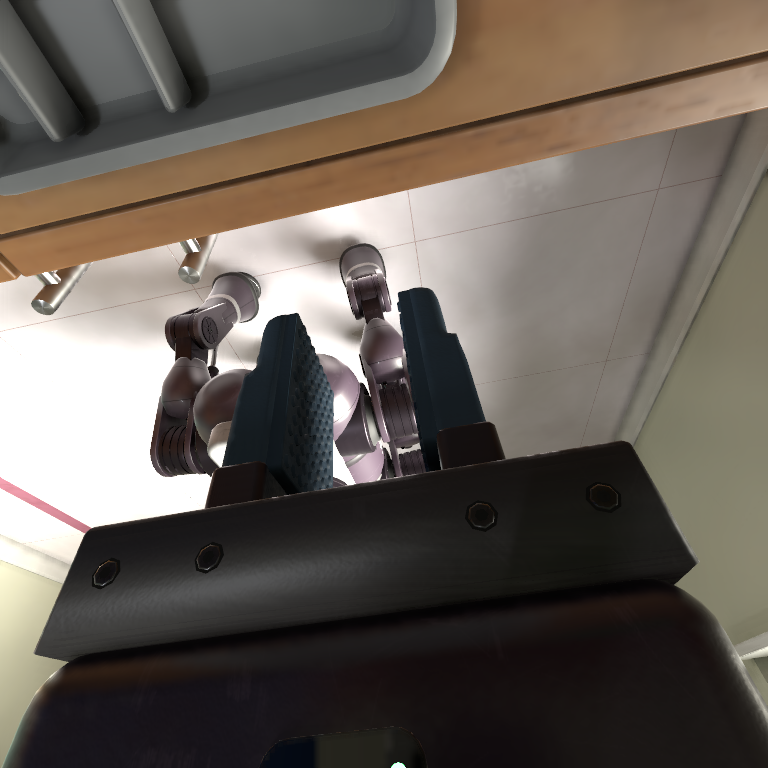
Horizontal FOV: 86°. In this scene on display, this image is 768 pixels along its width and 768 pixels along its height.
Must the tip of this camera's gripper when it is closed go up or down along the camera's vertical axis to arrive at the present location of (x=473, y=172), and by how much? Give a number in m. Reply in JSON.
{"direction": "up", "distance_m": 0.073}

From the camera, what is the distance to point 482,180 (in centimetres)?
94.6

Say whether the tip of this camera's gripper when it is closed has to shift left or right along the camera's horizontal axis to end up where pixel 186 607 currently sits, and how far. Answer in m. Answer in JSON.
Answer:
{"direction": "left", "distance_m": 0.022}

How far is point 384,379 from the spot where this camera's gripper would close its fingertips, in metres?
0.637

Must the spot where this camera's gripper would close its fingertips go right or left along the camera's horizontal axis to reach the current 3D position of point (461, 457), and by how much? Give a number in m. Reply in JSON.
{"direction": "right", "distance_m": 0.021}

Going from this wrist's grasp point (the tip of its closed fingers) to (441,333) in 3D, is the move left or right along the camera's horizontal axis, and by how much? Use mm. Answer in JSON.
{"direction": "right", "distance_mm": 21}

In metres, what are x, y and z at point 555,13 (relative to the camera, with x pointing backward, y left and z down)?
(-0.128, -0.054, -0.116)

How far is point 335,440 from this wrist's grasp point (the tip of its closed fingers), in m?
0.584

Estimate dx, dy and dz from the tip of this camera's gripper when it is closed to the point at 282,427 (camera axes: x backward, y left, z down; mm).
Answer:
(41, 15, 21)

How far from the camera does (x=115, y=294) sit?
109.1 centimetres

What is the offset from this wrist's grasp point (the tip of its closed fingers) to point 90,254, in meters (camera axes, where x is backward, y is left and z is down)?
(-0.045, 0.119, -0.044)

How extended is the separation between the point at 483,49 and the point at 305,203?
81 mm

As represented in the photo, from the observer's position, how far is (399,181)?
0.536 ft

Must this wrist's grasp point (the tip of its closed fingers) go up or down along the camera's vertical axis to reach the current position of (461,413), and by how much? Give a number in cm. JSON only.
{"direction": "down", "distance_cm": 1.7}

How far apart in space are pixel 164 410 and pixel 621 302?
1268 mm

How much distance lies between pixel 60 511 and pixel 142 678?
2433mm

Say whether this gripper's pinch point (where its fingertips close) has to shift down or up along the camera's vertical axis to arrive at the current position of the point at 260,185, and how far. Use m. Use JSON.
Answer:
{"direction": "up", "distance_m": 0.067}

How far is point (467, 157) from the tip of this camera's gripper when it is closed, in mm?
91

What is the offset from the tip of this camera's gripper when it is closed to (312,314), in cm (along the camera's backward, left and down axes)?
(-105.8, 20.1, -19.1)

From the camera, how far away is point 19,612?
2056 mm
